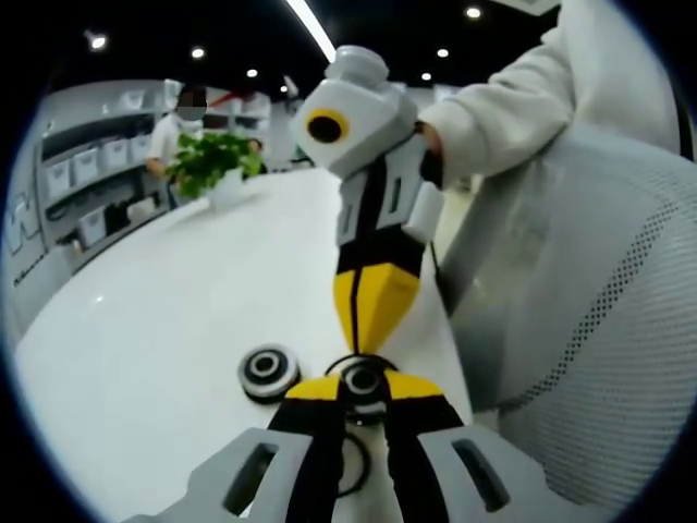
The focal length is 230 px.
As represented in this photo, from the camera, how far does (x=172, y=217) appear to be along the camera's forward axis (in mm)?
761

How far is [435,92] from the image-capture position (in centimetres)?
383.8

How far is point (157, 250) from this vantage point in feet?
1.350

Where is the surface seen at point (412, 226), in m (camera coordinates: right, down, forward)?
(0.027, -0.020, 0.110)

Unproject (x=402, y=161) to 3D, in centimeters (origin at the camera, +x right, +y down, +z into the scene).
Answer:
(2.7, -6.2, 12.4)

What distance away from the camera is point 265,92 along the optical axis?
3471 mm

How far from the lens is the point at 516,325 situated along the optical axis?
0.139 meters

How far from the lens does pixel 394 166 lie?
0.421 ft

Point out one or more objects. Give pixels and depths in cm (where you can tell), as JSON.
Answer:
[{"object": "wheel", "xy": [362, 379], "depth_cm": 12.2}, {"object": "grey mesh chair", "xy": [588, 327]}, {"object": "person", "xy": [174, 131]}]

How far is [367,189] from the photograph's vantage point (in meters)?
0.147

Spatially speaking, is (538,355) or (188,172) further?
(188,172)

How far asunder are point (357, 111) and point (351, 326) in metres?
0.129

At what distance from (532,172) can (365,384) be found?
21.9cm

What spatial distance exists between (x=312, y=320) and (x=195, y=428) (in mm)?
135

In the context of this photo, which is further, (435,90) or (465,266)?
(435,90)

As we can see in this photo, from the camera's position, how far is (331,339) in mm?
176

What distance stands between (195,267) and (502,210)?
1.365 ft

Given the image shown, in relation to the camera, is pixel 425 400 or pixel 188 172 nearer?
pixel 425 400
